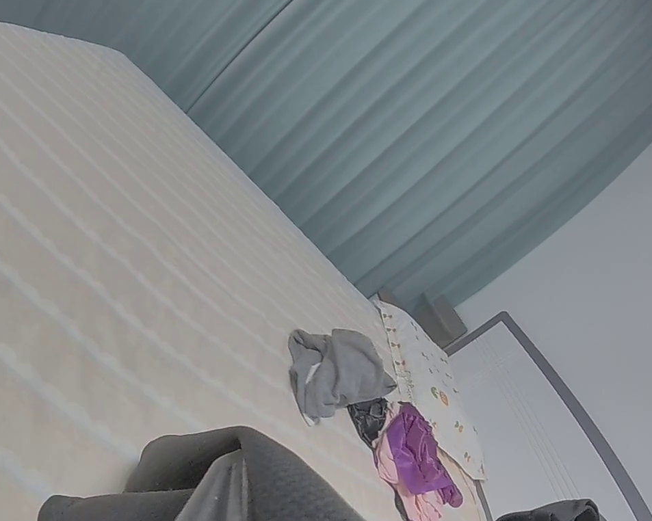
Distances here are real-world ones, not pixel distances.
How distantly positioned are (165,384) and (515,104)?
1.85 meters

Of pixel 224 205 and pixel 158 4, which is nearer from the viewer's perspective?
pixel 224 205

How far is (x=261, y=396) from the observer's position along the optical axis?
50.9cm

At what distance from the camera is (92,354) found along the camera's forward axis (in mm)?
309

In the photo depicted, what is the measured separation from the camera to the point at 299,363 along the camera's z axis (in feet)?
2.06

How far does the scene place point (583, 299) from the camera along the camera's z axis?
4.524ft

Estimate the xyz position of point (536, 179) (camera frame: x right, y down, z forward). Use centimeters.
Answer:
(108.8, -41.5, 171.0)

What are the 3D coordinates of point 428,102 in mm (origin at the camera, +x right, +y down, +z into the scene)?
(483, -718, 1556)

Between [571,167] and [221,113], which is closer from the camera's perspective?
[221,113]

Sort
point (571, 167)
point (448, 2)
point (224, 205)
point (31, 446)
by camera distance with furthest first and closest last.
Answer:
point (571, 167) > point (448, 2) > point (224, 205) > point (31, 446)

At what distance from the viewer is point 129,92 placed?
0.91 m

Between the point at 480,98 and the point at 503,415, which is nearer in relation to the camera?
the point at 503,415

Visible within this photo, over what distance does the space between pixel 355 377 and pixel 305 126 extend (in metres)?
1.26

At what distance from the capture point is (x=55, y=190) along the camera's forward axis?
0.41m

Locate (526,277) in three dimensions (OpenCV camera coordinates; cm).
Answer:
(103.1, 7.9, 173.5)

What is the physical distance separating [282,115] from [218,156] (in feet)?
1.60

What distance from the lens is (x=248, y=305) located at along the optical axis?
0.66 meters

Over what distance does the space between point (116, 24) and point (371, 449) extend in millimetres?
1985

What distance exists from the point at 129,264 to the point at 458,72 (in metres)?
1.63

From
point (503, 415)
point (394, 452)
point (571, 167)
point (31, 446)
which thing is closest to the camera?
point (31, 446)

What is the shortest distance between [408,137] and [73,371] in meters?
1.62

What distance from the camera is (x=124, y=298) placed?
40.0 centimetres

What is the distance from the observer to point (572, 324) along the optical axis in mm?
1332
